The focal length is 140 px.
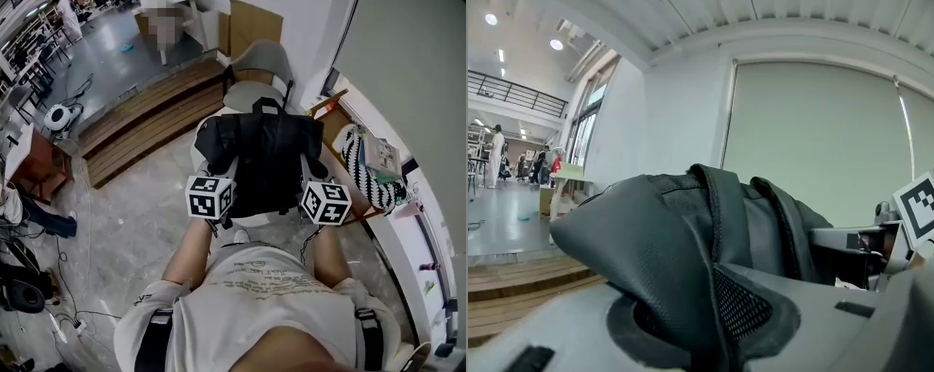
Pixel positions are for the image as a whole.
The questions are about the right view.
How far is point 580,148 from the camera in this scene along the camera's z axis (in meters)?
3.175

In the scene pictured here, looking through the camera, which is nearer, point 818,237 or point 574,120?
point 818,237

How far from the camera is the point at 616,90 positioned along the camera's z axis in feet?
6.530

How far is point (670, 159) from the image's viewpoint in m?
1.257

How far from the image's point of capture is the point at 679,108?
4.197 feet

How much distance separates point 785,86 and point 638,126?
157.0cm

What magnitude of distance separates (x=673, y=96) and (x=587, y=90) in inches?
209.62

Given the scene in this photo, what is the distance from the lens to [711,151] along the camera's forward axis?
3.555 feet

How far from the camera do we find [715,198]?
127mm

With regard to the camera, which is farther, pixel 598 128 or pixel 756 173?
pixel 598 128

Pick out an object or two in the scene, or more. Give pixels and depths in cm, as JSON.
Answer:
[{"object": "blind", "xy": [821, 135], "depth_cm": 91.3}]

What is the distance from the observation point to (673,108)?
4.311ft

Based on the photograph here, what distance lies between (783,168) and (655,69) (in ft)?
6.375

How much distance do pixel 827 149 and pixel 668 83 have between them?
1666mm

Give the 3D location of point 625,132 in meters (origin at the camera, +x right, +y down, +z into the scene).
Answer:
(-0.953, -0.690, 1.642)

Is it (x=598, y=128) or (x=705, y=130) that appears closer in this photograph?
(x=705, y=130)

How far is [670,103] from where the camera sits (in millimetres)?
1343

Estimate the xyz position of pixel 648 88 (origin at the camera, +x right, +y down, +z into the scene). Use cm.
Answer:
(-64.2, -123.6, 155.3)
